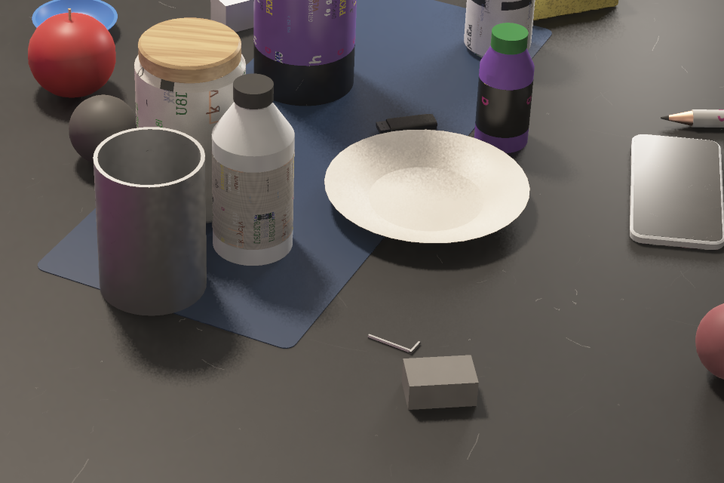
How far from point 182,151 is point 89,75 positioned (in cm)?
24.6

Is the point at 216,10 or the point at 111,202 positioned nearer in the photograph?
the point at 111,202

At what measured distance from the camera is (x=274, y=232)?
1.57 meters

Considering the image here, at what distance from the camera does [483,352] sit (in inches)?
59.43

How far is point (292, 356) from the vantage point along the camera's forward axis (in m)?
1.50

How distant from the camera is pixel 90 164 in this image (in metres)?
1.70

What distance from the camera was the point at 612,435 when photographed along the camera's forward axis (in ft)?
4.71

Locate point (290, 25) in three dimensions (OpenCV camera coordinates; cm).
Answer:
(-6.0, -18.2, 173.7)

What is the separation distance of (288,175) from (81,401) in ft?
0.79

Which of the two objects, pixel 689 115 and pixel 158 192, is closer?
pixel 158 192

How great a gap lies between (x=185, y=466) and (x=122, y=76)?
0.52 m

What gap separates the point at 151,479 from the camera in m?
1.38

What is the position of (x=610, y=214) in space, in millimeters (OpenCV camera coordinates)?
(200, -22, 1662)

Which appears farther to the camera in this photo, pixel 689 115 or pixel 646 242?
pixel 689 115

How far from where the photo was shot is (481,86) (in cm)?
170.9

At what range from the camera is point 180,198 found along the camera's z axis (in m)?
1.48

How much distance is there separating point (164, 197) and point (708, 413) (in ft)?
1.36
